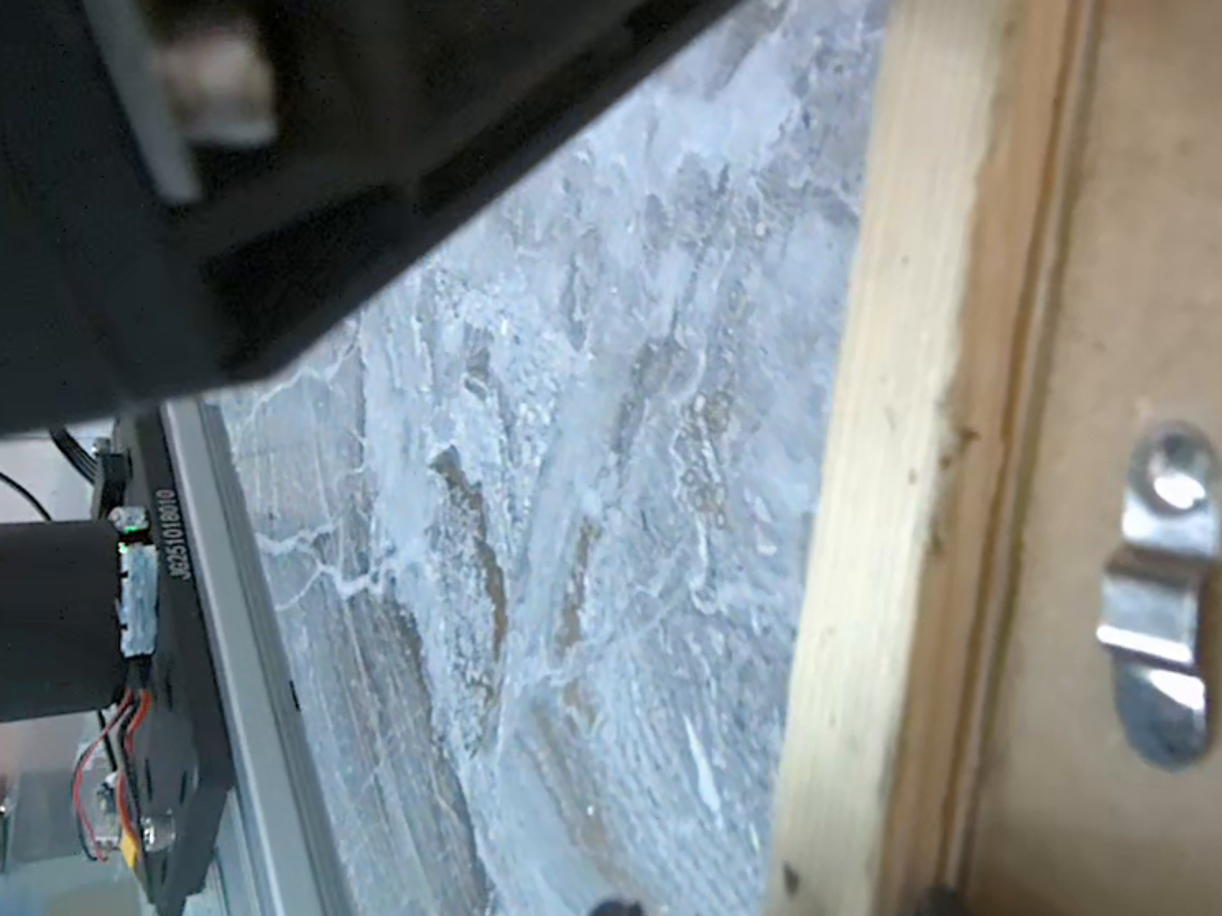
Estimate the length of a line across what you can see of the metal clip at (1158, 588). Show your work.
Real size ≈ 2.5 cm
Edge pixels: (1148, 761), (1169, 423)
Apparent size = √((1169 − 1148)² + (761 − 423)²) = 339 px
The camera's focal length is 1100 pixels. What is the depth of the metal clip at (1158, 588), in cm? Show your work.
Distance from the camera = focal length × real size / apparent size = 1100 × 2.5 / 339 = 8.1 cm
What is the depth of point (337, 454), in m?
0.27
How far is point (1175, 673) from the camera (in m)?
0.09
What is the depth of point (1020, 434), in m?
0.10
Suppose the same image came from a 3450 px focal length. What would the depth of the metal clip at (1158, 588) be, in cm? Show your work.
Distance from the camera = focal length × real size / apparent size = 3450 × 2.5 / 339 = 25.4 cm
